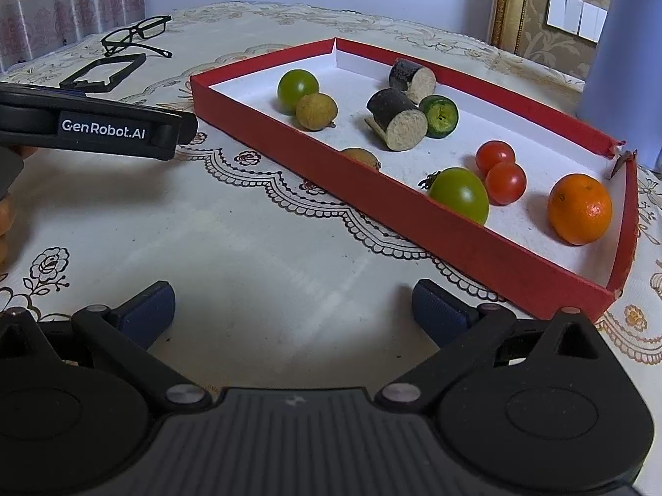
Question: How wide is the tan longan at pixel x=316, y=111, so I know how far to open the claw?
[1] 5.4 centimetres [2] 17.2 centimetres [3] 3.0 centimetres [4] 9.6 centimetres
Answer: [3] 3.0 centimetres

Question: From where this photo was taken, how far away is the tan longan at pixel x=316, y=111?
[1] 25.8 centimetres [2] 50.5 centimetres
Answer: [1] 25.8 centimetres

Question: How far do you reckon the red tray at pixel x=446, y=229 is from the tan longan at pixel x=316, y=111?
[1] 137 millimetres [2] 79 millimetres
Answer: [1] 137 millimetres

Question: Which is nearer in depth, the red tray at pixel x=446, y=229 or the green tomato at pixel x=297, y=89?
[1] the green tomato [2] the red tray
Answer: [2] the red tray

